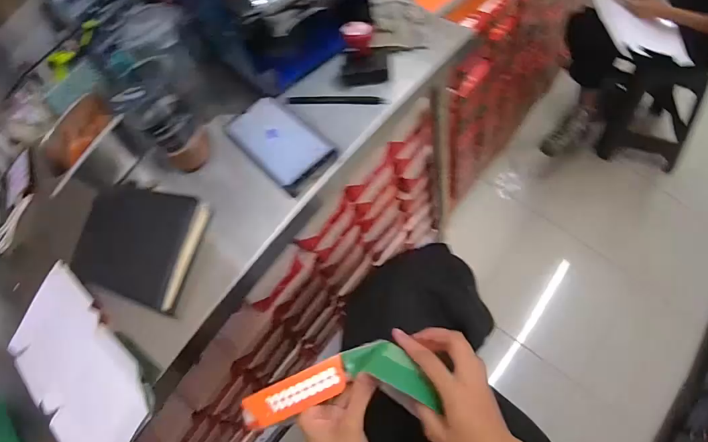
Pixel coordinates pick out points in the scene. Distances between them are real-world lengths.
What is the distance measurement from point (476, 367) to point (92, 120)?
663 millimetres

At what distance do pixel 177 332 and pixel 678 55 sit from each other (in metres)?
1.212

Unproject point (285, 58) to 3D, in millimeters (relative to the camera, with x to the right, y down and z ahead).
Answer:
(-94, -221, 520)

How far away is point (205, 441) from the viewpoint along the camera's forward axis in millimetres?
738

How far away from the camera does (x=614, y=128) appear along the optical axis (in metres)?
1.239

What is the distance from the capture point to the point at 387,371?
0.355 metres

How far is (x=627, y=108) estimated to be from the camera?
121.1cm

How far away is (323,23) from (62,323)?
0.548 m

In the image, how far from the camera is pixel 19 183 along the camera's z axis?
0.634 metres

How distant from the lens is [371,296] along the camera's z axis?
1.862 feet

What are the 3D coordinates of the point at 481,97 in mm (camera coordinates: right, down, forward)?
(295, -298, 909)

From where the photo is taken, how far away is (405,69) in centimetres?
53.4

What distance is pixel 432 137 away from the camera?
0.811 metres

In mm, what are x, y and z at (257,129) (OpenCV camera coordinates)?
(-125, -121, 518)

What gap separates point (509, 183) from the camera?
134.6 cm
